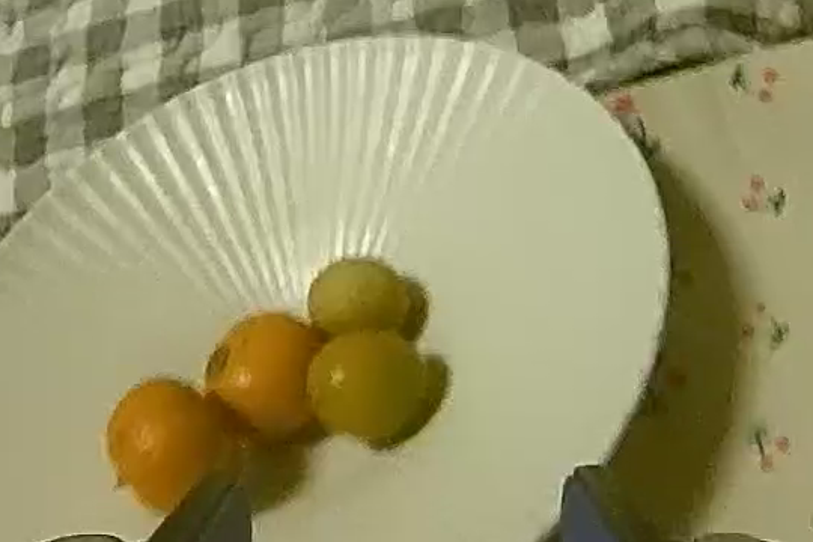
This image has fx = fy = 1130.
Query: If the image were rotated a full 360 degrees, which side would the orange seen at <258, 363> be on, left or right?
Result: left
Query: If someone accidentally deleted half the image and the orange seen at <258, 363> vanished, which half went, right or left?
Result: left
